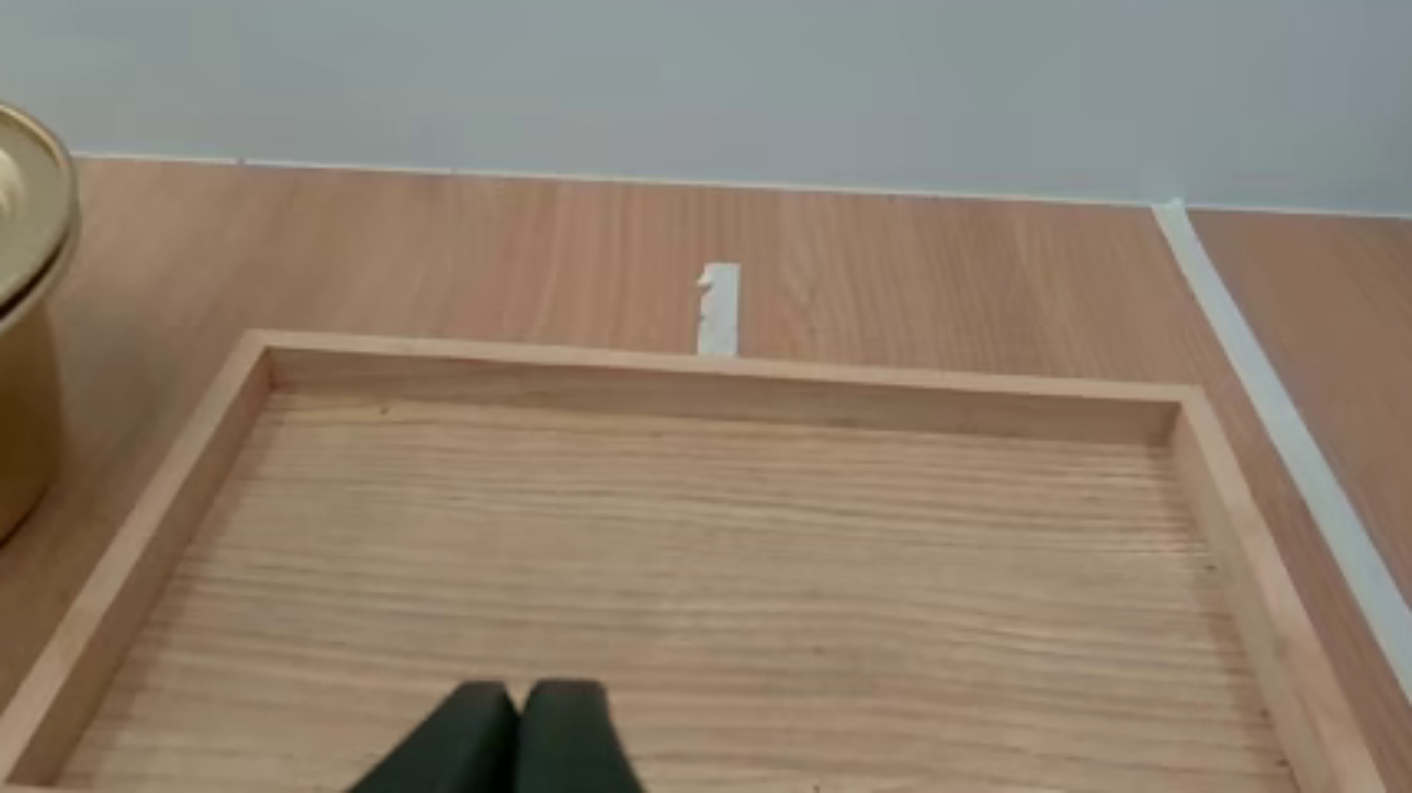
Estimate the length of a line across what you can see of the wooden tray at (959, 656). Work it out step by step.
Real size ≈ 26.0 cm
Edges: (72, 612), (1345, 706)
Size in pixels = √((1345 - 72)² + (706 - 612)²) = 1276 px
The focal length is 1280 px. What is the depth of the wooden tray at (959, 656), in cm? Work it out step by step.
Depth = focal length × real size / size in pixels = 1280 × 26.0 / 1276 = 26.1 cm
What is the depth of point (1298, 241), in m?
0.46
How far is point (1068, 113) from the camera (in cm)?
45.7
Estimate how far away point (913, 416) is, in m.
0.34
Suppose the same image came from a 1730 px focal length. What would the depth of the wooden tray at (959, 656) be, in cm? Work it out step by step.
Depth = focal length × real size / size in pixels = 1730 × 26.0 / 1276 = 35.3 cm
